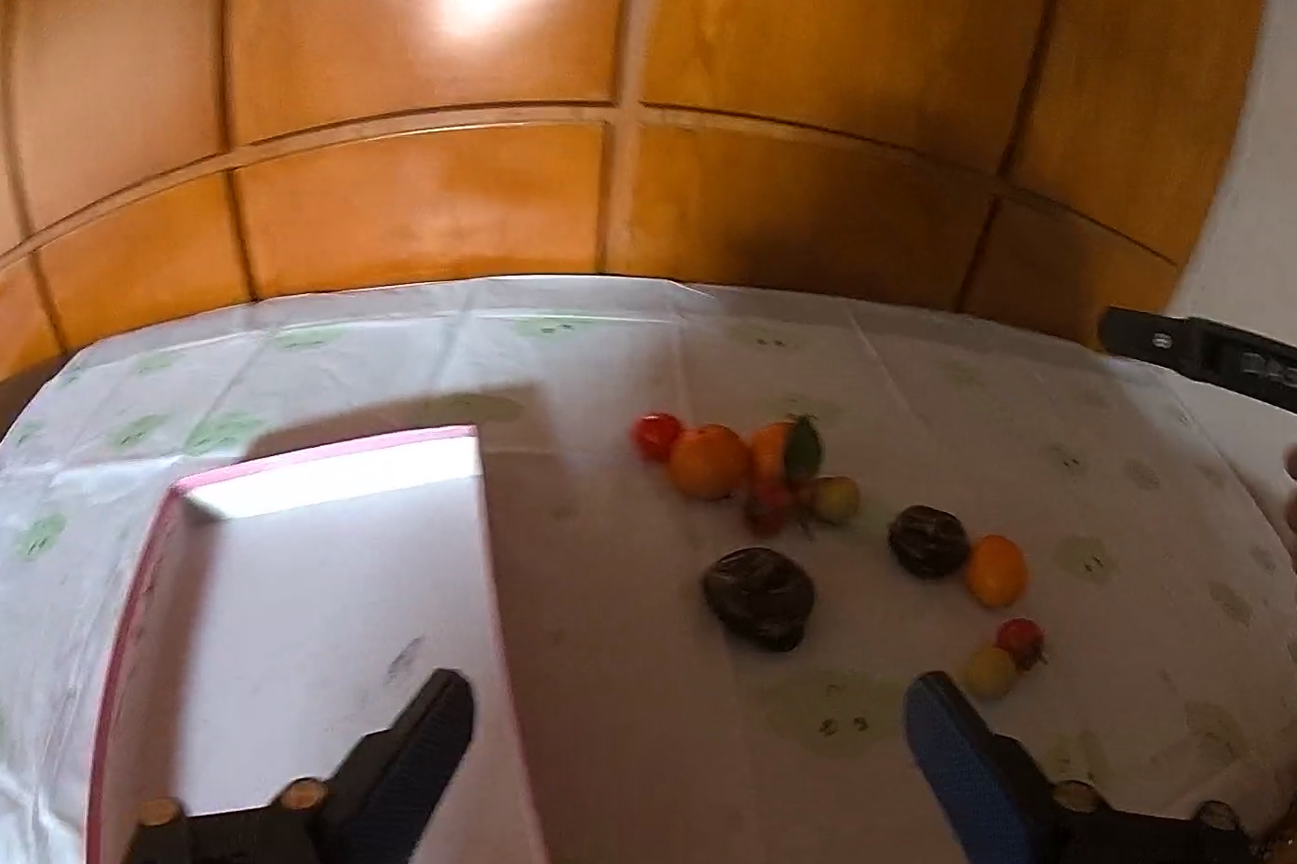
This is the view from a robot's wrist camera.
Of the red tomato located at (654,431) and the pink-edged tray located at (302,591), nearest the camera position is the pink-edged tray.
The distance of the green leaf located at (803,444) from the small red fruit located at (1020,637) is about 14 cm.
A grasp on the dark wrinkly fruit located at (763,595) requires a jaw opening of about 5 cm.
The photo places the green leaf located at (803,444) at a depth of 27 cm.
